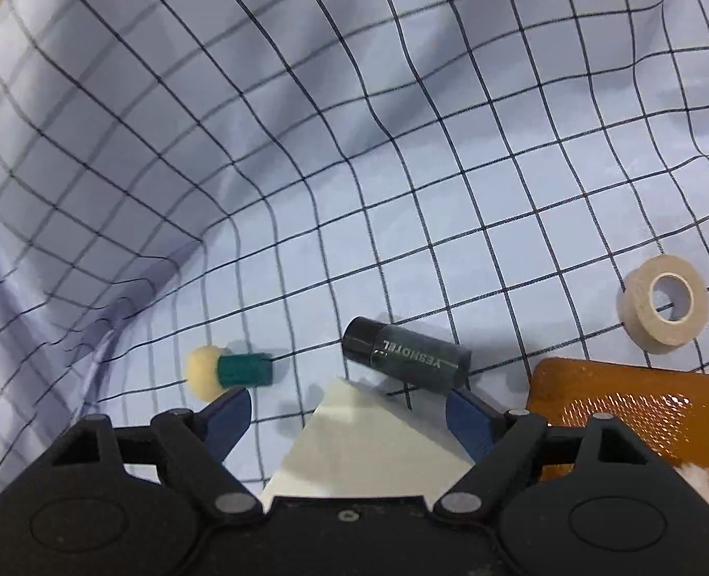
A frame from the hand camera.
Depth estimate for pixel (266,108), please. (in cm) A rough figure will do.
approximately 21 centimeters
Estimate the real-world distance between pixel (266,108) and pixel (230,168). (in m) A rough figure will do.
approximately 0.05 meters
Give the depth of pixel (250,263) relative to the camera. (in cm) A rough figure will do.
approximately 28 centimeters
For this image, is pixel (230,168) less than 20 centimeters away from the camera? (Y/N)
N
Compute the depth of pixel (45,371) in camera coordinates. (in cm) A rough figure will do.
approximately 29 centimeters
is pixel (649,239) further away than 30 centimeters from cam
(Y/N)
N
